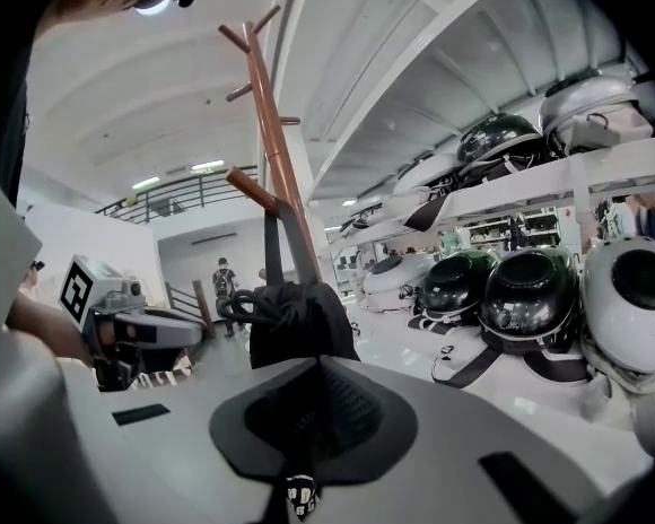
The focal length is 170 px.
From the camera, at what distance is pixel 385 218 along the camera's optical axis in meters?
0.520

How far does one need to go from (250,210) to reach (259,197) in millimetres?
4665

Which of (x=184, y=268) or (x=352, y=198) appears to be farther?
(x=184, y=268)

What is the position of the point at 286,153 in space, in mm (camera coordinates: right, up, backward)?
(-61, 168, -236)

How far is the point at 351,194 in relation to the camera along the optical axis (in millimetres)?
1563

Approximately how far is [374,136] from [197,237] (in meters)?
4.977

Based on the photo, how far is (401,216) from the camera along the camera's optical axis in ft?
1.478

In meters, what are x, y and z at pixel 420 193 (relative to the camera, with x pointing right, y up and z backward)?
(0.251, 0.186, -0.422)

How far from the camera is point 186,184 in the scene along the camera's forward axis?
335.5cm

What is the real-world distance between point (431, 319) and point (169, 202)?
5425 millimetres

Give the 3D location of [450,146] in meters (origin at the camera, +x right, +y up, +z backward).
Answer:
(0.734, 0.698, -0.809)

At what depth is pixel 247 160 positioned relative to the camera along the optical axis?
12.090ft

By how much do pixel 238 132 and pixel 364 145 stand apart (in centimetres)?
330.5

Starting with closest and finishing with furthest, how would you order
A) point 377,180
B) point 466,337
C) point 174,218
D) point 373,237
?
point 466,337 < point 373,237 < point 377,180 < point 174,218

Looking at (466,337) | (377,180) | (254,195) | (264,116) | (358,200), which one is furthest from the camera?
(377,180)

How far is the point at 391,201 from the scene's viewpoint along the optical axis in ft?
1.531

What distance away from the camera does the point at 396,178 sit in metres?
1.277

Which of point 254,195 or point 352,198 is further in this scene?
point 352,198

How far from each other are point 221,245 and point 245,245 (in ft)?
2.215

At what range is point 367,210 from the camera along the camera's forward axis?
2.821 ft

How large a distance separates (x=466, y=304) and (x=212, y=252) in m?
5.195

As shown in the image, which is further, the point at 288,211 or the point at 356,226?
the point at 356,226

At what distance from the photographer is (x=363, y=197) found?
36.32 inches
